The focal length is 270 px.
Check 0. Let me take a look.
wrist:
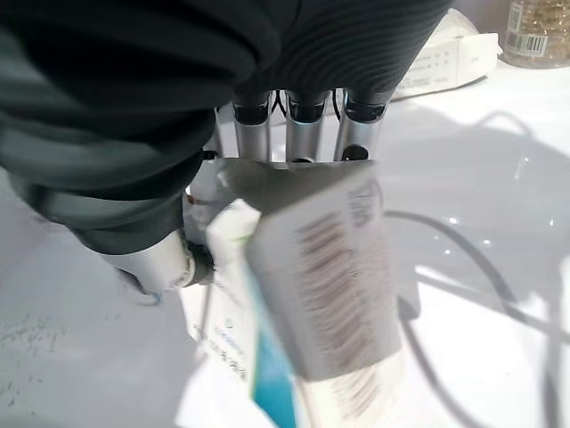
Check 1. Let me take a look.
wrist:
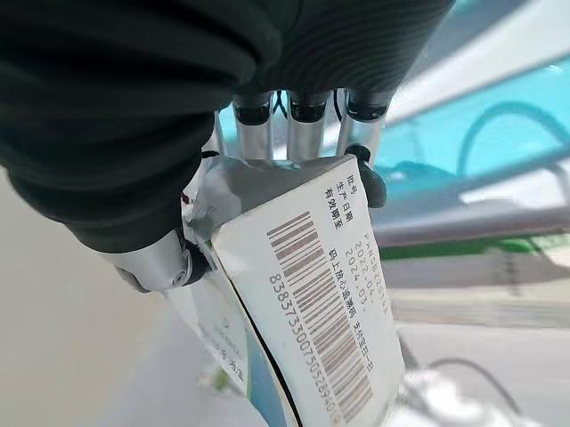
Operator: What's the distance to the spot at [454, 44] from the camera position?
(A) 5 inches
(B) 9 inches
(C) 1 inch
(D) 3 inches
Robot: A
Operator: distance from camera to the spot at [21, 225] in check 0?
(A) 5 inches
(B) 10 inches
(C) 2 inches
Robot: B
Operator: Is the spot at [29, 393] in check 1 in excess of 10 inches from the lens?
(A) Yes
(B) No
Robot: A
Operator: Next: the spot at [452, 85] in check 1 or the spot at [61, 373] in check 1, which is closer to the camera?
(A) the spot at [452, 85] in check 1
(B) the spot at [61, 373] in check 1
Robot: A
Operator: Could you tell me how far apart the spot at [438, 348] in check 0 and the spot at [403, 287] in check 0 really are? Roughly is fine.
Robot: 1 inch.
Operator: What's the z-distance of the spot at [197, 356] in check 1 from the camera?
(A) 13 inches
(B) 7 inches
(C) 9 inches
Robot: A
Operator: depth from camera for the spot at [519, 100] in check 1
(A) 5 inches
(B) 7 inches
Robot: A
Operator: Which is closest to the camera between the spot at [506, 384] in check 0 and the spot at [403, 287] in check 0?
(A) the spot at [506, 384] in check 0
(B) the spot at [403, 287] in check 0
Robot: A
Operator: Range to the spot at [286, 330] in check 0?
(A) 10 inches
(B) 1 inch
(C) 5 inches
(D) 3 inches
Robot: D
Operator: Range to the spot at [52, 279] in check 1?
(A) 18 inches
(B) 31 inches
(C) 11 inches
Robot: A
